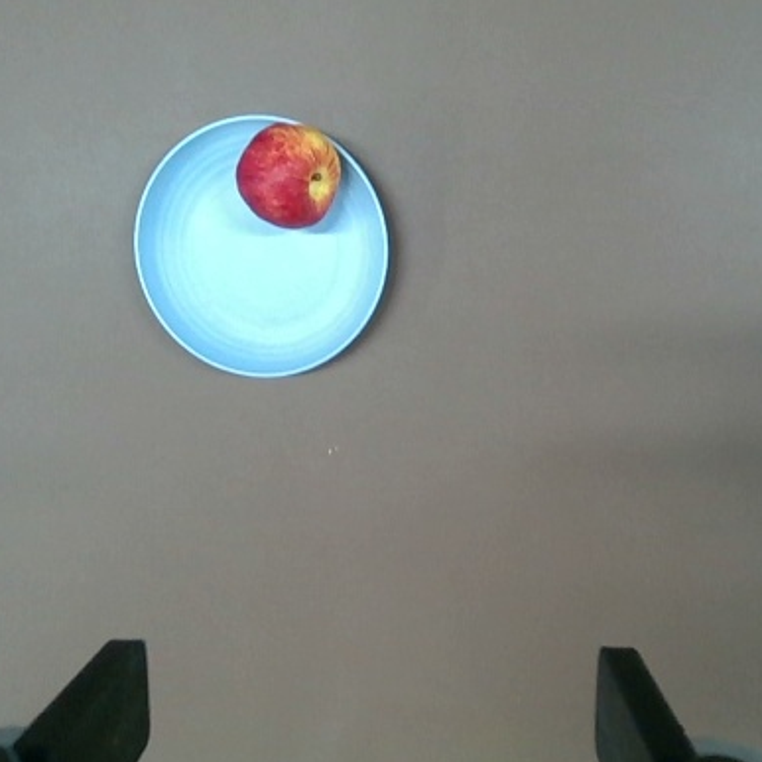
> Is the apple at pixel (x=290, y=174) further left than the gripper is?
Yes.
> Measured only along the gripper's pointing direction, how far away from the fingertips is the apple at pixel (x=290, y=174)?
Still 0.387 m.
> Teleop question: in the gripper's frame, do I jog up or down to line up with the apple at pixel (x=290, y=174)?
Move up.
